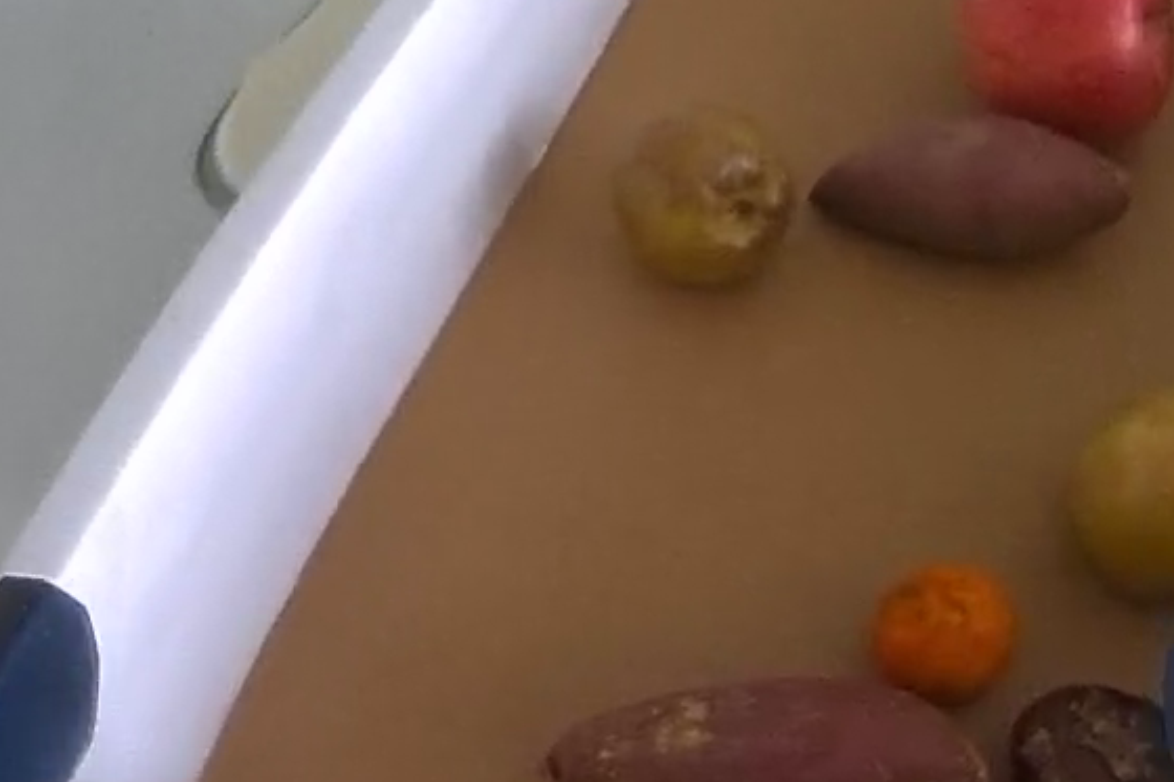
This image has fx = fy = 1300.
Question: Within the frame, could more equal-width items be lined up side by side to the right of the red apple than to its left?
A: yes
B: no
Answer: B

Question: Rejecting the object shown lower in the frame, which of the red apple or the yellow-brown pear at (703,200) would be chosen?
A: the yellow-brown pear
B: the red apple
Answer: B

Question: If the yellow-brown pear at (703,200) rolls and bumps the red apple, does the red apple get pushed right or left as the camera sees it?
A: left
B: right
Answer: B

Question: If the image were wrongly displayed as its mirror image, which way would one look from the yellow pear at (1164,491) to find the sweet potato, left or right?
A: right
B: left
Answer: A

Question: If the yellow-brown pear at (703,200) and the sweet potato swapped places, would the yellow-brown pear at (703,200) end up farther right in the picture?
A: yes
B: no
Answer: A

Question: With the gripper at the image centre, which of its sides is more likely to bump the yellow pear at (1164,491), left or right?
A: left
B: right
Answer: B

